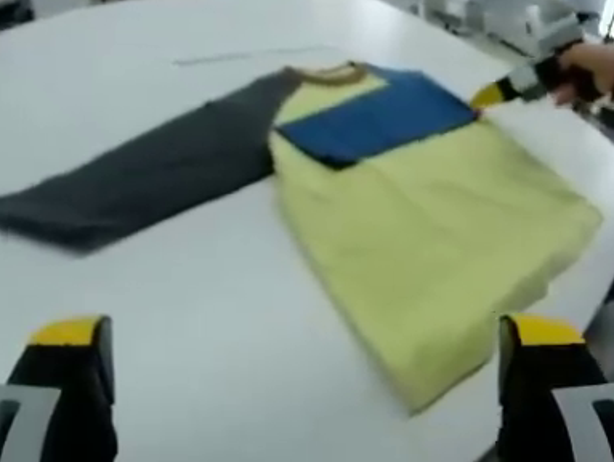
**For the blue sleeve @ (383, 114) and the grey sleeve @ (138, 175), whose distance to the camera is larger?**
the blue sleeve

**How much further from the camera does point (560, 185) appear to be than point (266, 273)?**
11.5cm

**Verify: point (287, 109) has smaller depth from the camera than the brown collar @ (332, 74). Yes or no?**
yes

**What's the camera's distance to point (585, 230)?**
30.1cm

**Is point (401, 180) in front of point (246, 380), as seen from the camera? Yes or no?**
no

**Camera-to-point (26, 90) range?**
36.4cm

